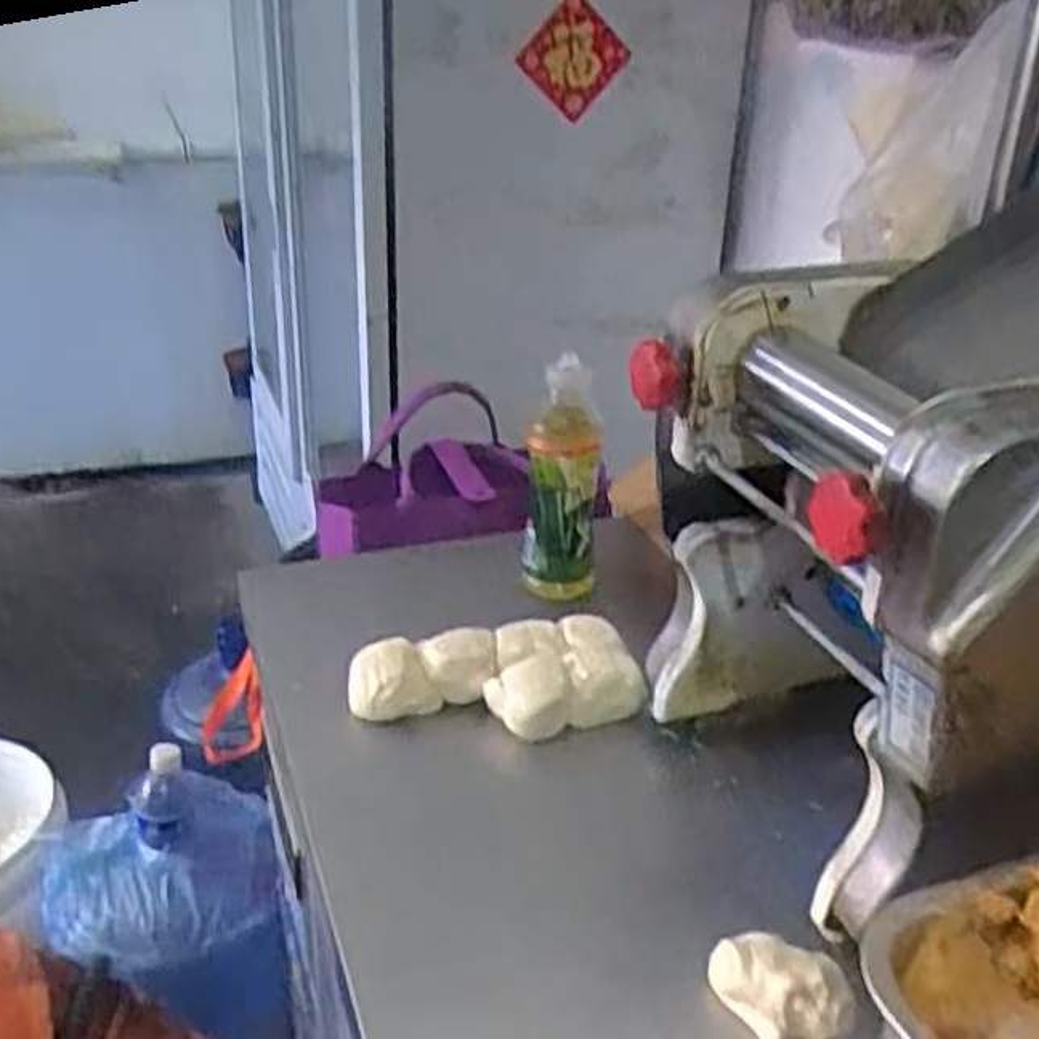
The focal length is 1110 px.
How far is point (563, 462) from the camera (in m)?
1.009
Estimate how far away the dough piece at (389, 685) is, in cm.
88.5
